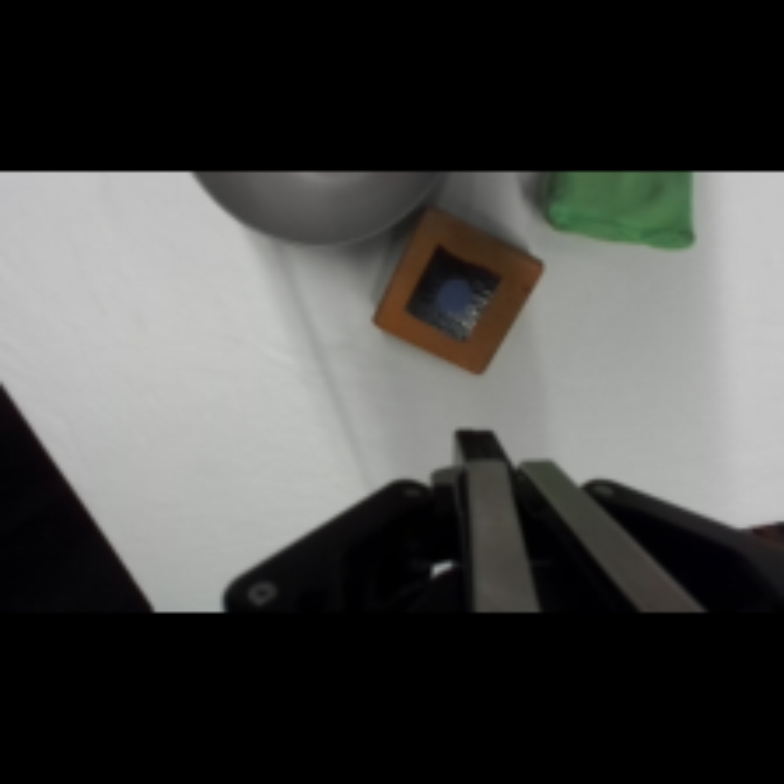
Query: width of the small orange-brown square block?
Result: 3.5 inches
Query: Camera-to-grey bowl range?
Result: 11.8 inches
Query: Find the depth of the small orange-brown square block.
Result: 11.5 inches
